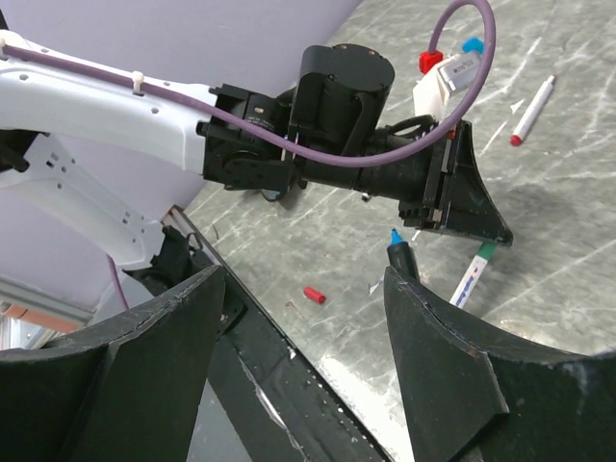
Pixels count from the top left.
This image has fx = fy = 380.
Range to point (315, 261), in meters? 0.537
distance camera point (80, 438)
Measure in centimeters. 6.4
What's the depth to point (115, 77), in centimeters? 29.7
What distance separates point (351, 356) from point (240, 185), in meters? 0.237
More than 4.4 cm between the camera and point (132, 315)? Yes.
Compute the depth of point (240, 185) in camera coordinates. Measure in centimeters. 32.8
